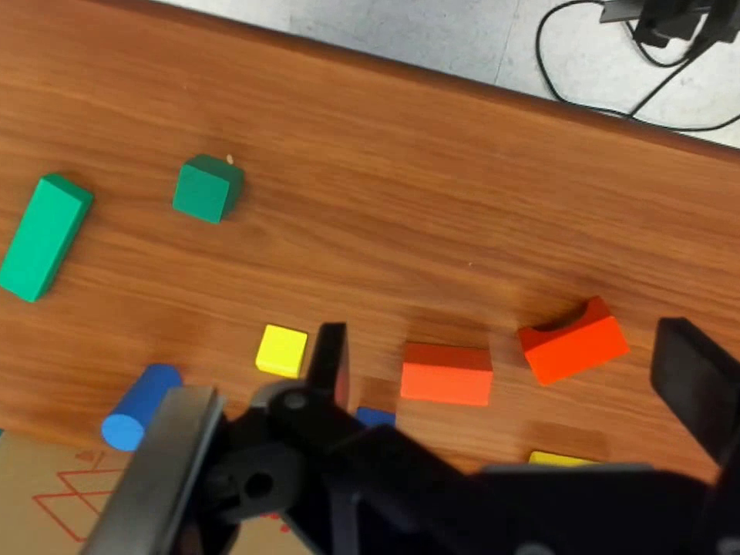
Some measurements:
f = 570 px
Find the depth of the orange arch at (577,351). Give it in centimeters. Format: JSON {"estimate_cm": 35.8}
Find the depth of the orange block at (447,375). Give it in centimeters. Format: JSON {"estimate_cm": 37.2}
Find the depth of the spot at pixel (168,89). Give it in centimeters. Format: JSON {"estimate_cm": 35.8}
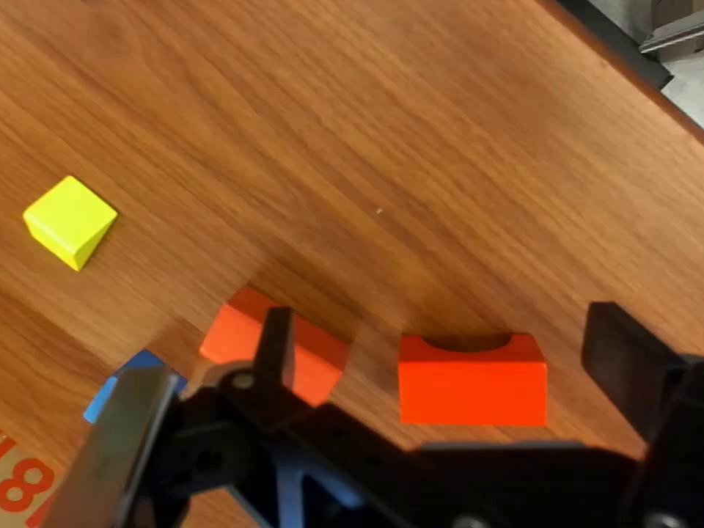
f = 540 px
Find the depth of the rectangular orange block at (315,363). Give it in centimeters. Format: JSON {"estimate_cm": 23.0}
Find the depth of the arched orange block at (471,385). Give it in centimeters. Format: JSON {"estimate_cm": 22.8}
Find the depth of the spot at pixel (530,232). Give it in centimeters. Format: JSON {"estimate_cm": 23.7}
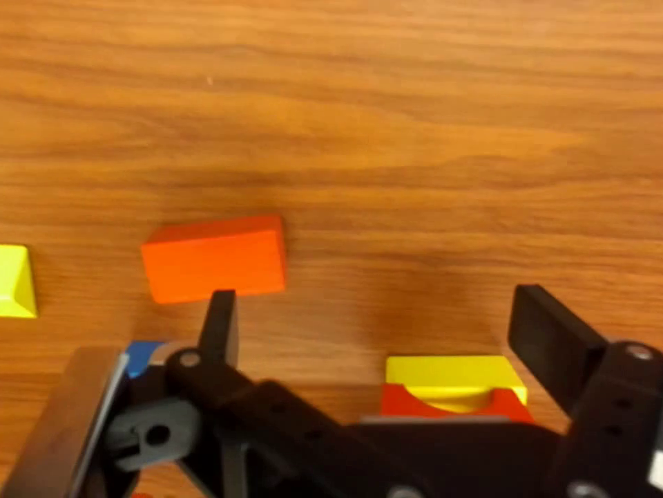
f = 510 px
Find the depth of the spot at pixel (26,256). Give it in centimeters. Format: JSON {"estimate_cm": 24.3}
Find the depth of the spot at pixel (81,435). Give it in centimeters. Format: JSON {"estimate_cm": 8.6}
Find the depth of the spot at pixel (179,420). Give it in centimeters. Format: JSON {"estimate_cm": 10.8}
